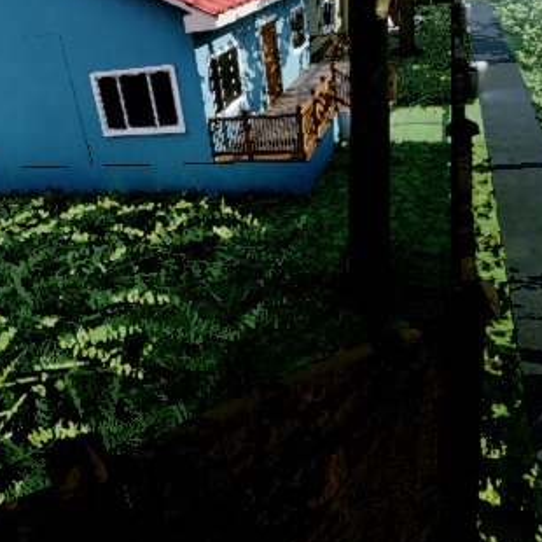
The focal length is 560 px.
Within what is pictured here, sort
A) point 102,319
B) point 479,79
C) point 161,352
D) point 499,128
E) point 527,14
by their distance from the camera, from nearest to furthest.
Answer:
point 161,352 < point 102,319 < point 499,128 < point 479,79 < point 527,14

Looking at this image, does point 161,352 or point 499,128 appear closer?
point 161,352

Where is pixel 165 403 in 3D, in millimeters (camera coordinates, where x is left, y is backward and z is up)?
(1224, -6426, -1464)

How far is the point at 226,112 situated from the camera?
1193 centimetres

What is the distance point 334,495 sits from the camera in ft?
12.5

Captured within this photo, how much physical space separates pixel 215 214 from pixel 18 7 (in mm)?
6126

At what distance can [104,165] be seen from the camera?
12.2 metres

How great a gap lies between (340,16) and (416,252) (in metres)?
19.9

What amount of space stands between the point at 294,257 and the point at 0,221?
6.87 m

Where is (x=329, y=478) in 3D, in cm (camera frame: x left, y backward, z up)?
(-33, -372, -126)

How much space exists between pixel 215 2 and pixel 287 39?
6.84 metres

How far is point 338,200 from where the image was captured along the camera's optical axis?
1105 centimetres

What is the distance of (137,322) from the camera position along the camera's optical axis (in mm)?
7980

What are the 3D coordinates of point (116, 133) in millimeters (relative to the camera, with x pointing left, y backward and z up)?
(3405, -11663, 3005)

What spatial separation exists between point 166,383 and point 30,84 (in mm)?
8305

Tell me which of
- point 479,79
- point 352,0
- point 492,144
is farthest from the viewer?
point 479,79

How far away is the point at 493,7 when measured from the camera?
30.6m

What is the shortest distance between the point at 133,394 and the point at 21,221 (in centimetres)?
739

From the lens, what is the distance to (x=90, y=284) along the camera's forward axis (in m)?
9.02

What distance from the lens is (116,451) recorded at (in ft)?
20.3

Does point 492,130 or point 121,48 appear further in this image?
point 492,130

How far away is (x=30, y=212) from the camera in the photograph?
12.1 meters

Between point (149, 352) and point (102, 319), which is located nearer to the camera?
point (149, 352)
